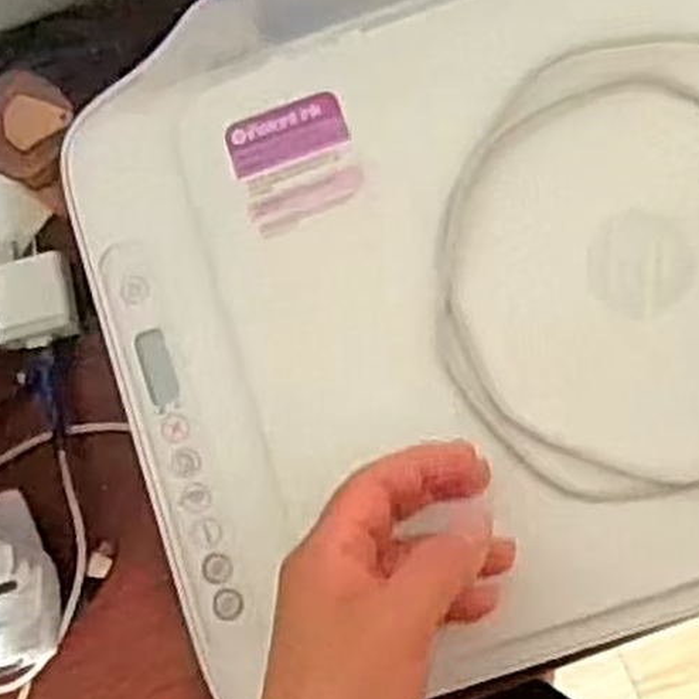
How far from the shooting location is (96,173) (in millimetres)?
461

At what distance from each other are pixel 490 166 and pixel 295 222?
0.271 ft

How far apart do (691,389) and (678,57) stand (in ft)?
0.425

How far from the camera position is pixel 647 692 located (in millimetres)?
1254

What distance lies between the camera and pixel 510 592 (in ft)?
1.448

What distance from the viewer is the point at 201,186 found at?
1.507 ft

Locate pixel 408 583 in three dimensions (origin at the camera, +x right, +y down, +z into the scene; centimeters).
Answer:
(1.8, 7.3, 34.8)

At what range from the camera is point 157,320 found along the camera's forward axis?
461mm

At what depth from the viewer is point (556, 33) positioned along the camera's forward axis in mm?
469

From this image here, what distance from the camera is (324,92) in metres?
0.463

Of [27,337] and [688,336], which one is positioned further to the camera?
[27,337]

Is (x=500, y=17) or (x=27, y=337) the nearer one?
(x=500, y=17)

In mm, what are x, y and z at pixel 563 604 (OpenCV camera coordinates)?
(84, 100, 438)

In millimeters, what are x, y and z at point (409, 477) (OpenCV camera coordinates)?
(21, 45, 397)

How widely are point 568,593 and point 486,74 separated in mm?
215

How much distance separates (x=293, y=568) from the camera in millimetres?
371

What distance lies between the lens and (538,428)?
0.441m

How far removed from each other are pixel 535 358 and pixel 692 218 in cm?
8.2

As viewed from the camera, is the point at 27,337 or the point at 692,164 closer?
the point at 692,164

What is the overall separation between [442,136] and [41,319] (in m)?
0.251

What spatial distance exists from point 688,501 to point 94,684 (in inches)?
13.18
